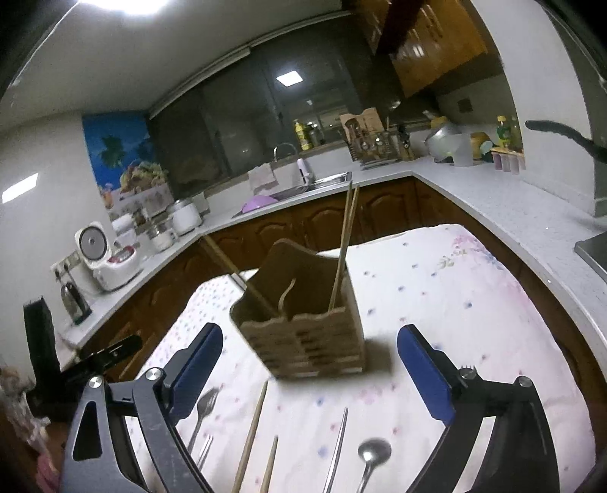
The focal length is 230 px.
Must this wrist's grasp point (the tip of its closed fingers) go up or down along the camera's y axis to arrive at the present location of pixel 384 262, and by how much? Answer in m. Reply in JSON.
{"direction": "up", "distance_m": 0.032}

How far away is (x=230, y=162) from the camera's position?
6.461 ft

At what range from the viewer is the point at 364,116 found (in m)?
1.335

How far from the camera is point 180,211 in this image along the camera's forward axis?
164.3 cm

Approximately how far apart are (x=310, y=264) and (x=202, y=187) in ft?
7.324

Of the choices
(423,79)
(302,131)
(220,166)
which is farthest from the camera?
(220,166)

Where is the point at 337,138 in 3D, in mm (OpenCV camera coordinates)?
(239, -984, 1691)

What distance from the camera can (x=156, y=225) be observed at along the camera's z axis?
4.638 feet

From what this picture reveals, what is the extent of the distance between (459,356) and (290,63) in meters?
2.212

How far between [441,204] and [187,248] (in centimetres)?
146.4

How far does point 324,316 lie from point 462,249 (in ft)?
1.200

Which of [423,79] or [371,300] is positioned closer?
[371,300]

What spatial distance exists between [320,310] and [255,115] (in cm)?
201.2

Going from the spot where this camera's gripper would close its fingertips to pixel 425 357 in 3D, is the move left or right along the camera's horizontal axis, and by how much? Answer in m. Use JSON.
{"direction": "right", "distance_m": 0.046}

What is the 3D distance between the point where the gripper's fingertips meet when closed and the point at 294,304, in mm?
159

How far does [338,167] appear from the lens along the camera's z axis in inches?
65.33

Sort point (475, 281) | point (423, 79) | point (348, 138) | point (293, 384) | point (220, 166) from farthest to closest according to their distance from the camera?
point (220, 166) > point (348, 138) > point (423, 79) > point (475, 281) > point (293, 384)

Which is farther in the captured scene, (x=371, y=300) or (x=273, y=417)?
(x=371, y=300)

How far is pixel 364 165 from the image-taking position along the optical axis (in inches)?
58.97

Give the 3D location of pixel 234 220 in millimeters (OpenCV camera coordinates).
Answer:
(-470, -258, 1430)

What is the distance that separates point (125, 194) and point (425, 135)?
250.8 centimetres

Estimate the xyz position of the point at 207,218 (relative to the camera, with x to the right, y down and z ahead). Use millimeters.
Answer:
(-941, -392, 2026)

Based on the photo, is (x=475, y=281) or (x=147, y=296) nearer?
(x=475, y=281)

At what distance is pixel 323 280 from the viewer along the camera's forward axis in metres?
0.300

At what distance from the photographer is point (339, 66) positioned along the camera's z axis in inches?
55.44

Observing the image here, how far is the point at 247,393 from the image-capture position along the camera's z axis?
1.010 feet

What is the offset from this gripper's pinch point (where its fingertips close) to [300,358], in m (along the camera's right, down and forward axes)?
(-0.011, 0.093, 0.163)
